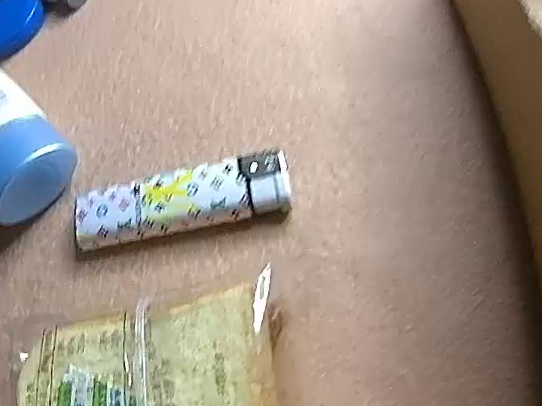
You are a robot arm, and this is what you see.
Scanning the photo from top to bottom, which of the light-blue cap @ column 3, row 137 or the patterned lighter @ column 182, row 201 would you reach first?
the light-blue cap
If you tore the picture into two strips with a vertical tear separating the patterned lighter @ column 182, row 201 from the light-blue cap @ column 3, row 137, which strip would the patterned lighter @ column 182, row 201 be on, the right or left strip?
right
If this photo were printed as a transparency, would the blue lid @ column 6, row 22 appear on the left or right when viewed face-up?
left
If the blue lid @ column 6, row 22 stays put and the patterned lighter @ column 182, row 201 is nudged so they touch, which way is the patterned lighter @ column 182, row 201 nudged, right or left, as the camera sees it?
left
